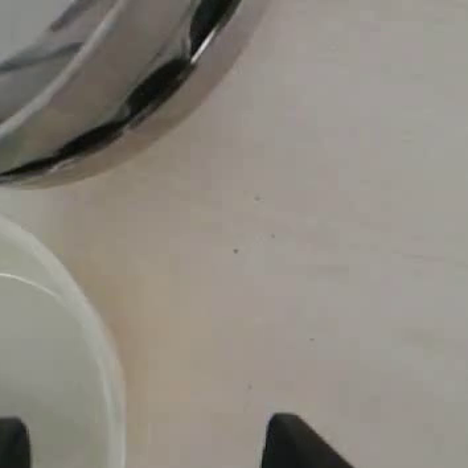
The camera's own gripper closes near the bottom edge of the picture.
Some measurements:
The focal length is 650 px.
- What planar nudge makes the fingers point straight at the steel bowl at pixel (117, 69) (cm)?
- Just 0.4 centimetres to the left and 6.8 centimetres up.
- What is the distance between the camera and the steel bowl (cm)?
- Its depth is about 11.9 centimetres.
